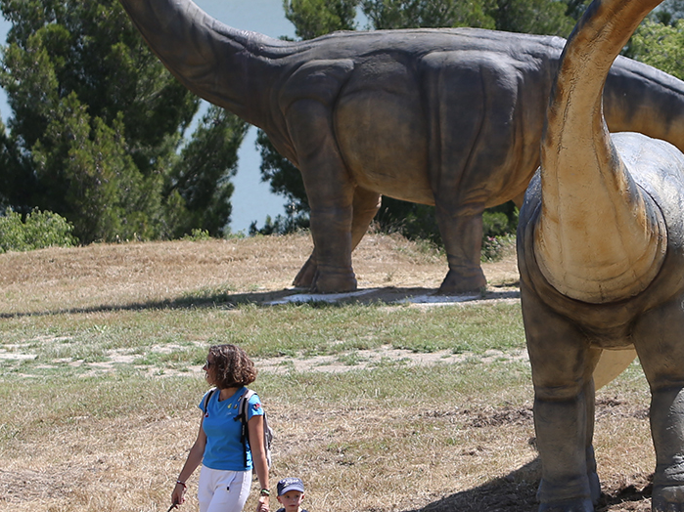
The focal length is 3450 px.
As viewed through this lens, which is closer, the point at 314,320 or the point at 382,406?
the point at 382,406

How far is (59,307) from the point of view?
38.1m

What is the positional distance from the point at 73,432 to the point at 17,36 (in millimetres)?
38292

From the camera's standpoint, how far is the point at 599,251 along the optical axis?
706 inches

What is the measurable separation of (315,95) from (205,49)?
1.93 meters

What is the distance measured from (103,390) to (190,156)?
36839 millimetres

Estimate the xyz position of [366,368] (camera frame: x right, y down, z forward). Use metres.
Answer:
(0.20, 0.94, 28.79)

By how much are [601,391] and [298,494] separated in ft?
33.5

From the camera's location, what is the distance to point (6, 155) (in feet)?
205

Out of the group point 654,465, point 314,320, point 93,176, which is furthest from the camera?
point 93,176

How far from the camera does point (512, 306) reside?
34.5m

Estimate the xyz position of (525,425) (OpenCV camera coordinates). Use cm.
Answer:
(130, 120, 2444)

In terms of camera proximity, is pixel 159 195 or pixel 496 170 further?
pixel 159 195

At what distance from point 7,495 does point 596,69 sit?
7.20 m

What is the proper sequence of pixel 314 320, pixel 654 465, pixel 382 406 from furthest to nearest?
pixel 314 320, pixel 382 406, pixel 654 465

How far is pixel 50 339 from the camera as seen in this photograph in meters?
33.2

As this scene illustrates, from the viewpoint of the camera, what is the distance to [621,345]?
19387 mm

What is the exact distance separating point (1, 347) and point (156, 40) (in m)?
5.91

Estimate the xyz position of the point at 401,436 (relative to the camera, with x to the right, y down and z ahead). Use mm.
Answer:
(415, 1256, 24041)

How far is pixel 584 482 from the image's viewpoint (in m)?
19.8

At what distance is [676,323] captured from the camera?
18712 mm

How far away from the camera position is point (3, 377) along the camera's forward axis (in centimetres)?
2985

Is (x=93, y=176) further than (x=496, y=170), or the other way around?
(x=93, y=176)
